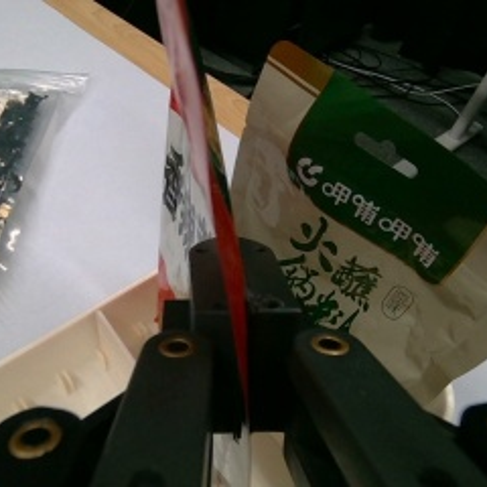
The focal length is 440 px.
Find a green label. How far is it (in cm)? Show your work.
Position in the image: (374, 171)
Opposite edges: (302, 122), (472, 241)
Apparent size = √((472 − 302)² + (241 − 122)²) = 208 px
True size ≈ 7.2 cm
Depth = focal length × true size / apparent size = 440 × 7.2 / 208 = 15.2 cm
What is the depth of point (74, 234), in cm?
32.2
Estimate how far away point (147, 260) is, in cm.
31.1
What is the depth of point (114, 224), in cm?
33.1
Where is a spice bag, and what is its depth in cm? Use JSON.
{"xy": [425, 268], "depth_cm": 15.5}
